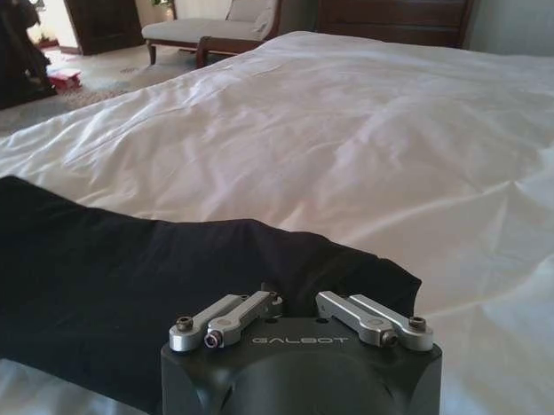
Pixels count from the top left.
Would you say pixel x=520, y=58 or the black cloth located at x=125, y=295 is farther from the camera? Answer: Pixel x=520, y=58 sits farther back.
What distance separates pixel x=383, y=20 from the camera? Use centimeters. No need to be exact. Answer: The depth is 263 centimeters.
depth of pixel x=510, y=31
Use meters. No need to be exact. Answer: It's 2.64 meters away.
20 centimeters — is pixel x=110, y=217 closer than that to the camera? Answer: No
